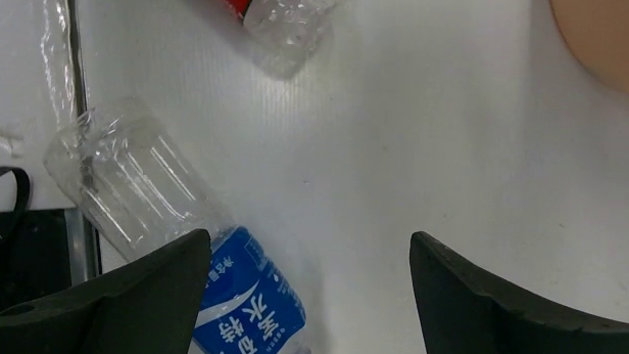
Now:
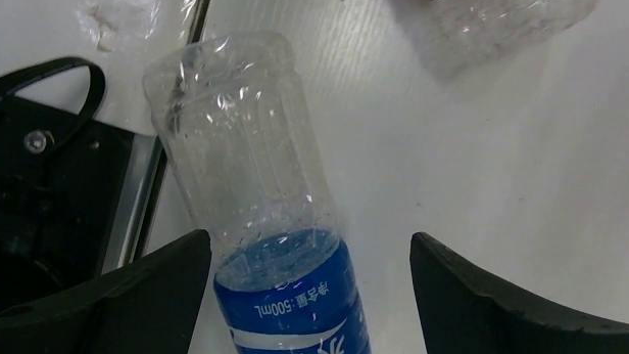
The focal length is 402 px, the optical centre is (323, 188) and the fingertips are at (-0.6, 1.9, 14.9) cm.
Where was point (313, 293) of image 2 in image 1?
[221, 267]
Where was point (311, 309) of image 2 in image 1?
[226, 280]
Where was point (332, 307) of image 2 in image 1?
[243, 274]
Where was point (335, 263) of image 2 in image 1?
[235, 242]
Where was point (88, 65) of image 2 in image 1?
[12, 170]
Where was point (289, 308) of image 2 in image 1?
[206, 284]
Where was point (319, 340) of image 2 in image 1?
[240, 301]
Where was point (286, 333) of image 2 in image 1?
[211, 305]
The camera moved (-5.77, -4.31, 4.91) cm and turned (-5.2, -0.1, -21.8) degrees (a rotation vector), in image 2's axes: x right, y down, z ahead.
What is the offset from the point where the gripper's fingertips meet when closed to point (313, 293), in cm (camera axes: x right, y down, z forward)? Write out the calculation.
Match in image 1: (221, 267)
Lens distortion: small
With the camera's turn undone = (221, 267) rotated by (5.2, 0.1, 21.8) degrees = (208, 188)
Shift in x = 208 - 313 = -105 px
Pixels from centre = 208 - 323 = -115 px
Depth = (focal length × move right - pixels from centre × move ahead) / shift = (402 × (-5.77) - (-115) × 4.91) / (-105) = (-2319.54 - (-564.65)) / (-105) = -1754.89 / (-105) = 16.7 cm
Right of the camera = (x - centre x) × depth / focal length = (313 - 323) × 16.7 / 402 = -0.4 cm
Down from the camera = (y - centre y) × depth / focal length = (293 - 188) × 16.7 / 402 = 4.4 cm
Offset = (right, down, depth) - fingertips = (-0.4, 4.4, 16.7) - (-0.6, 1.9, 14.9) = (0.2, 2.5, 1.8) cm
Is that point where the fingertips would close? no
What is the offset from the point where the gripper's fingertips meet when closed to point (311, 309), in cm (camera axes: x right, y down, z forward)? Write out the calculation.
Match in image 1: (226, 280)
Lens distortion: small
With the camera's turn undone = (226, 280) rotated by (5.2, 0.1, 21.8) degrees = (208, 201)
Shift in y = 201 - 309 = -108 px
Pixels from centre = 201 - 188 = 13 px
Depth = (focal length × move down - pixels from centre × move ahead) / shift = (402 × (-4.31) - 13 × 4.91) / (-108) = (-1732.62 - 63.83) / (-108) = -1796.45 / (-108) = 16.6 cm
Right of the camera = (x - centre x) × depth / focal length = (311 - 323) × 16.6 / 402 = -0.5 cm
Down from the camera = (y - centre y) × depth / focal length = (309 - 188) × 16.6 / 402 = 5.0 cm
Offset = (right, down, depth) - fingertips = (-0.5, 5.0, 16.6) - (-0.6, 1.9, 14.9) = (0.1, 3.1, 1.7) cm
Is that point where the fingertips would close? no
